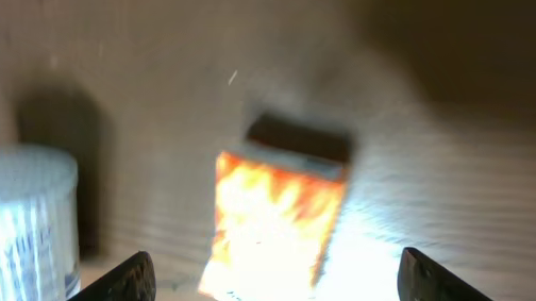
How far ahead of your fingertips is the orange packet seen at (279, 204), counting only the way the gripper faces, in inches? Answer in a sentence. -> Depth-wise, along the approach, the orange packet seen at (279, 204) lies in front of the fingers by 1.7 inches.
